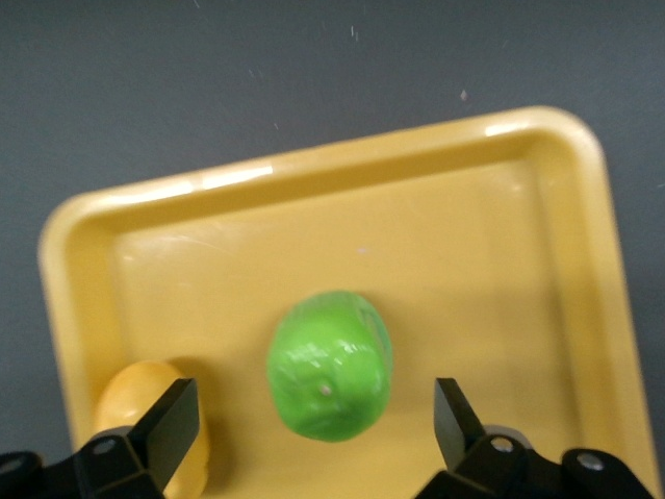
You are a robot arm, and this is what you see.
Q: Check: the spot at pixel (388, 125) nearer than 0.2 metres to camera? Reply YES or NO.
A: NO
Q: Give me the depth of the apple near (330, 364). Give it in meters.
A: ~0.172 metres
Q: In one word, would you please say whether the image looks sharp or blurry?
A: Blurry
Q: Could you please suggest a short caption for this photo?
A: A robot gripper hovers over a yellow tray holding a green object and a yellow one.
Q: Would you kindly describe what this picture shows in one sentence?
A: The picture shows a yellow tray on a dark grey surface, with a shiny green rounded object near its middle, a yellow rounded object at the lower left, and two black gripper fingers at the bottom edge.
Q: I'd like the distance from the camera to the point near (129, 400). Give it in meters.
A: ~0.209 metres
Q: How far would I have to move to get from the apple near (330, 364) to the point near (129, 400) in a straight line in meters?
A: ~0.116 metres
